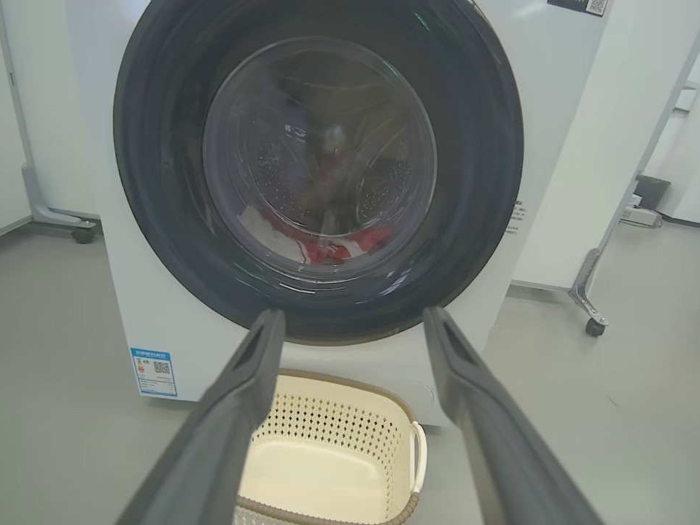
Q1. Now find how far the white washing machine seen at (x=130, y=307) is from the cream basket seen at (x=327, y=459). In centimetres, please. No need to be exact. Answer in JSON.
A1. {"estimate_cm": 39}

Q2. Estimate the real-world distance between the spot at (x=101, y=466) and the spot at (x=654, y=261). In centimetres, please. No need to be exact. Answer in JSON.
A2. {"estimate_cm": 247}

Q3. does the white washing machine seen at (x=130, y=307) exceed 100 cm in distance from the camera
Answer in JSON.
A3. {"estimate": false}

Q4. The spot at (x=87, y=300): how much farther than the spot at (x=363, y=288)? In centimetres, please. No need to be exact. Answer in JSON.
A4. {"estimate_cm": 38}

